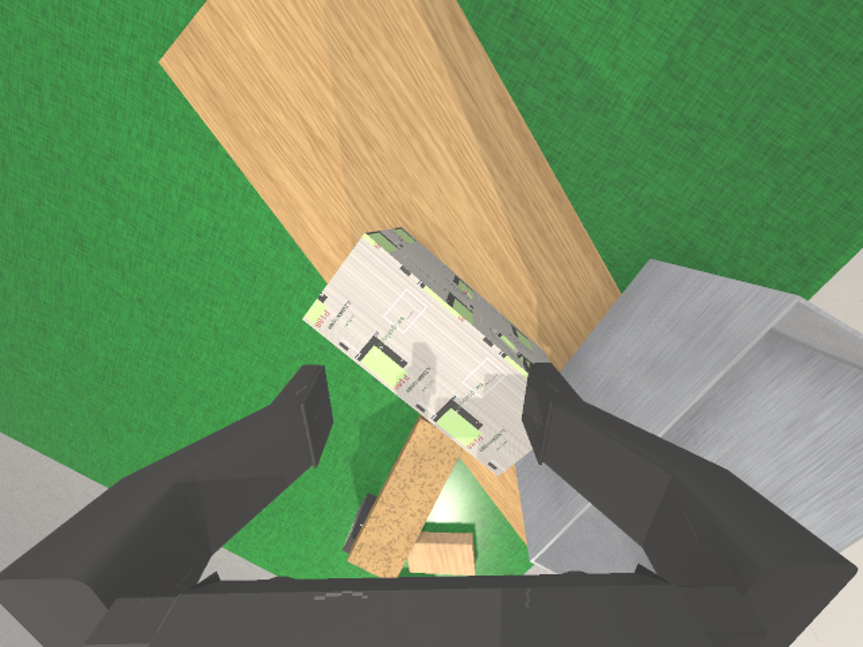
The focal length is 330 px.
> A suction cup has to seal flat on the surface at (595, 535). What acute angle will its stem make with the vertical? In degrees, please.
90
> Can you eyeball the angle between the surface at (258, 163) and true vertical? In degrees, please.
90
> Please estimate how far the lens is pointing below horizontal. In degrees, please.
70
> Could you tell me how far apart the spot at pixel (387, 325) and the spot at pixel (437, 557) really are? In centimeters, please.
34.1
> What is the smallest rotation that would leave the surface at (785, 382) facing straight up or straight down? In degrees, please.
90
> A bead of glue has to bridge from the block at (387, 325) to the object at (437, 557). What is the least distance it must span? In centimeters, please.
18.9
